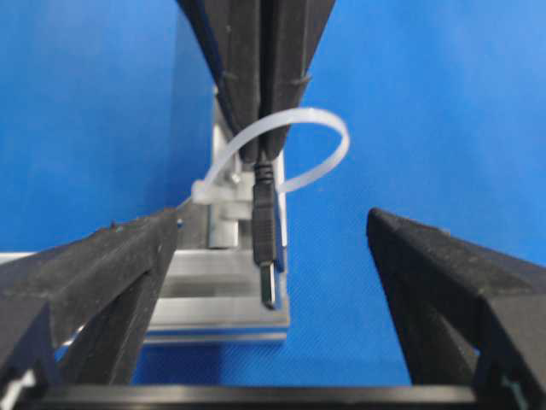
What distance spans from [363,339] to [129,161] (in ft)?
0.416

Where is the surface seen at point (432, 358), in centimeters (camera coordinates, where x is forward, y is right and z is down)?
(11.8, 3.7, 3.4)

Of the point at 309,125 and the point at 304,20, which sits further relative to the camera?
the point at 309,125

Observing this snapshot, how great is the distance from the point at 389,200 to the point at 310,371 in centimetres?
8.3

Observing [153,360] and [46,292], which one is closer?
[46,292]

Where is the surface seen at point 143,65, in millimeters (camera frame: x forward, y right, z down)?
(270, -60, -68)

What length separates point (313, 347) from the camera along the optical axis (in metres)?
0.211

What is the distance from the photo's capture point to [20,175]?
239 millimetres

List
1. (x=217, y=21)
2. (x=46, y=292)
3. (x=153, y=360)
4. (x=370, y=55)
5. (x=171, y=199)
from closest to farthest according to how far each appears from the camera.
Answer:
(x=46, y=292) → (x=217, y=21) → (x=153, y=360) → (x=171, y=199) → (x=370, y=55)

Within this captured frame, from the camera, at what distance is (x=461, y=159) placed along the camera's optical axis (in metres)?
0.254

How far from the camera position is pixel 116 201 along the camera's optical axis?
9.26 inches

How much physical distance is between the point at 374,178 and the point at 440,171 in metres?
0.032

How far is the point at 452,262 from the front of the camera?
10.2cm

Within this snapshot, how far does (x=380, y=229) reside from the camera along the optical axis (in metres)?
0.142

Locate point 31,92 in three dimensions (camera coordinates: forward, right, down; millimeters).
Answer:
(260, -112, -52)

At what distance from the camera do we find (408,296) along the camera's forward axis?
0.429 feet

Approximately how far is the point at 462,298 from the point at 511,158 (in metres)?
0.185

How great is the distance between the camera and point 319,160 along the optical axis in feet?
0.820

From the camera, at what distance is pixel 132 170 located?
0.796 feet

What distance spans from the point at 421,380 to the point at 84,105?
0.662ft

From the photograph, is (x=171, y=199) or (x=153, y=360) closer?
(x=153, y=360)

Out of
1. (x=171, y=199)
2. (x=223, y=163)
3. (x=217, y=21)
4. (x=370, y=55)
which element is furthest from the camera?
(x=370, y=55)

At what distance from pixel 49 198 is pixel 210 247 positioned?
3.33 inches
